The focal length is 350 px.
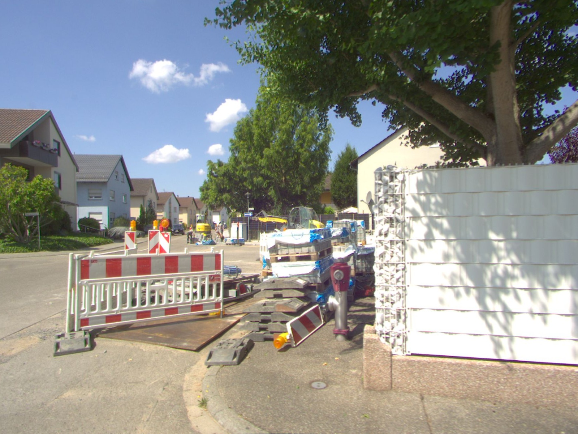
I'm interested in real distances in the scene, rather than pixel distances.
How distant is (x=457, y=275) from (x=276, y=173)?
1043 inches

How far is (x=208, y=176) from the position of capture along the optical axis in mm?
35260

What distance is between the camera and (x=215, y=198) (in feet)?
112

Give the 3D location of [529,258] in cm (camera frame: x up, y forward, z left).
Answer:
(-34, 308, -205)

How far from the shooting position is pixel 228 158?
32007mm

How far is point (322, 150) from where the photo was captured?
29.7m

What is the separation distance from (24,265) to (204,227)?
959 inches

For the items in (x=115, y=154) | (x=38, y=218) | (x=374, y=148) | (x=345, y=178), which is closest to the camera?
(x=38, y=218)

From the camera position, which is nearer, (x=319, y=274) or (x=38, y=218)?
(x=319, y=274)

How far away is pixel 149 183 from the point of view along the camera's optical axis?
2636 inches

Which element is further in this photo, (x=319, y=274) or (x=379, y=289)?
(x=379, y=289)

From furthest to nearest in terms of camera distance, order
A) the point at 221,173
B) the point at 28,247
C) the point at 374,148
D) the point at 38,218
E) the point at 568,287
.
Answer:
the point at 221,173 → the point at 374,148 → the point at 38,218 → the point at 28,247 → the point at 568,287

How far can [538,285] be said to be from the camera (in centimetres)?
303

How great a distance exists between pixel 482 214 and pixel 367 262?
7.14m

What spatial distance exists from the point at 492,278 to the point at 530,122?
3792 mm

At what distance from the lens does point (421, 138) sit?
6.94 meters

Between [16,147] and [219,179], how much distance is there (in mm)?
15663

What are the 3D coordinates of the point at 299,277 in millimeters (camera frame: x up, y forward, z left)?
(-907, 5539, -162)

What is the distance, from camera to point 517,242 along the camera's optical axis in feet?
10.2

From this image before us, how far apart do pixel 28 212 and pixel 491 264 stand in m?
24.0

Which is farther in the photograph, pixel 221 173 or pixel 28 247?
pixel 221 173

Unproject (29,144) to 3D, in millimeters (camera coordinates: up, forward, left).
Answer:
(5033, 25358, 18877)

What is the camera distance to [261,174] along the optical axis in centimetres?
3487
